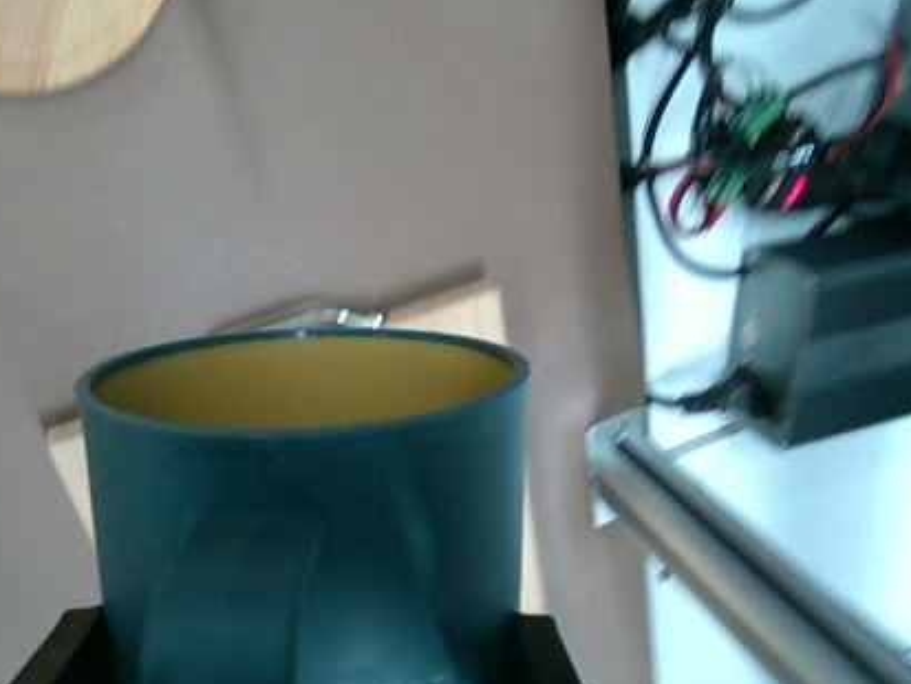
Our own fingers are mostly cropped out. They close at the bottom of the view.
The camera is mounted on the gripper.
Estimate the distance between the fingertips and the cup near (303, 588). Distance is 6 cm.
